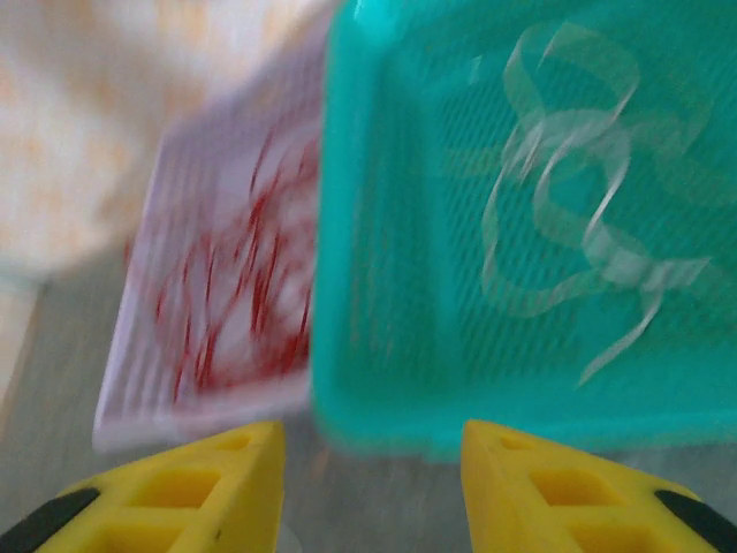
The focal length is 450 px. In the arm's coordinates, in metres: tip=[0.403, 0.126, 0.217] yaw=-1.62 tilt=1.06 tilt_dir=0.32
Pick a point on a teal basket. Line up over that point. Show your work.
Teal basket: at (527, 252)
Spot straight below the gripper: (574, 486)
Error right in the picture ~ 0.000 m
Error up in the picture ~ 0.142 m
Picture right, in the arm's axes = (cos(yaw), sin(yaw)) = (cos(-1.62), sin(-1.62)) = (-0.049, -0.999)
Picture up, in the arm's axes = (-sin(yaw), cos(yaw)) = (0.999, -0.049)
Move = error right * picture right + error up * picture up = 0.000 * (-0.049, -0.999) + 0.142 * (0.999, -0.049) = (0.142, -0.007) m
New position = tip + move = (0.403, 0.126) + (0.142, -0.007) = (0.545, 0.119) m
Length of the move = sqrt(0.142**2 + (-0.007)**2) = 0.142 m
Lined up before moving (within 0.02 m)? 0.142 >= 0.02, so no
